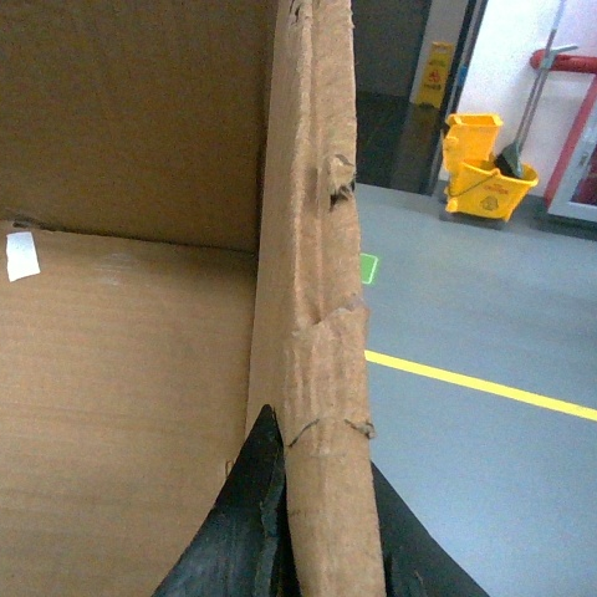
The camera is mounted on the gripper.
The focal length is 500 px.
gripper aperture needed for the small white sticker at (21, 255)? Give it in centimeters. Roughly 1.7cm.
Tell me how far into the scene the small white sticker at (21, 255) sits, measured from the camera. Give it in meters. Depth: 0.287m.
